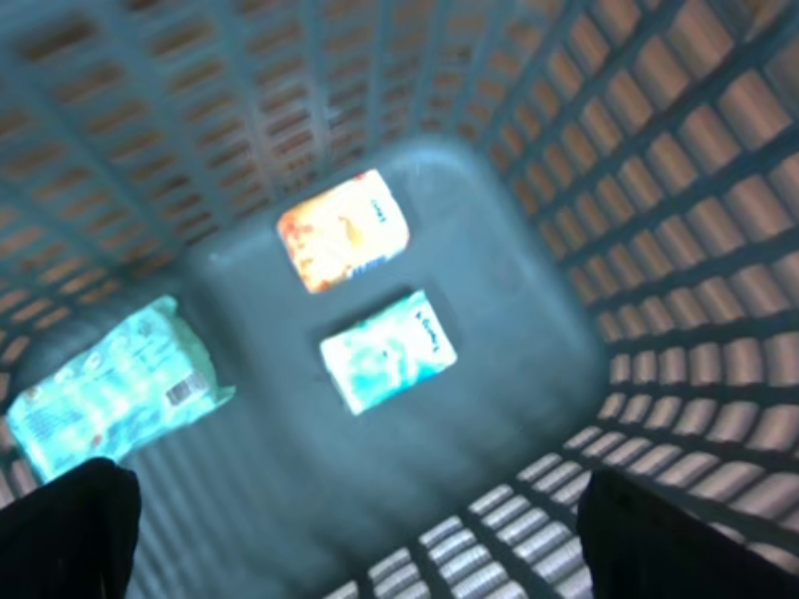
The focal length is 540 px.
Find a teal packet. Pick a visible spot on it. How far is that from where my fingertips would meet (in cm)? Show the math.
Where the fingertips would meet: at (347, 492), depth ~ 9.5 cm
Teal packet: at (135, 388), depth ~ 33.4 cm
Ahead = object depth - fingertip depth = 33.4 - 9.5 = 23.9 cm
Right of the fingertips ~ -13.4 cm
Down from the fingertips ~ 2.1 cm
Distance = sqrt(ahead**2 + right**2 + down**2) = sqrt(23.9**2 + (-13.4)**2 + 2.1**2) = 27.5 cm
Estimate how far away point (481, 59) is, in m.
0.303
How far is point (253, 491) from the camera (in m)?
0.350
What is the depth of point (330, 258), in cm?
35.1
